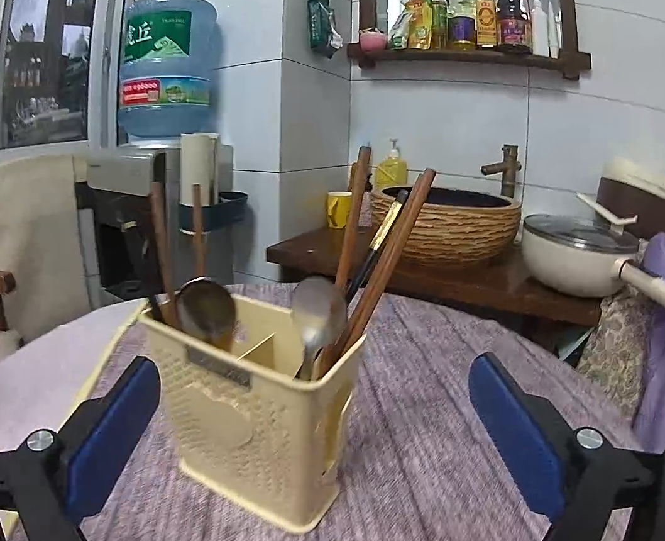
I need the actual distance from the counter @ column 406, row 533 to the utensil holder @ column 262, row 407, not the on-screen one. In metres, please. It's about 0.162 metres.
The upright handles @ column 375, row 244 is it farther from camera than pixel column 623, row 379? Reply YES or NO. NO
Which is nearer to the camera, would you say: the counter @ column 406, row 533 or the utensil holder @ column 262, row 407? The utensil holder is the nearer one.
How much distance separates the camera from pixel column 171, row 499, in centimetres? The camera is 25.4 centimetres from pixel column 171, row 499.
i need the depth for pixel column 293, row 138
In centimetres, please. It's 97.3 centimetres away.
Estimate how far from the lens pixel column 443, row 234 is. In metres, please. Close to 0.780 metres.
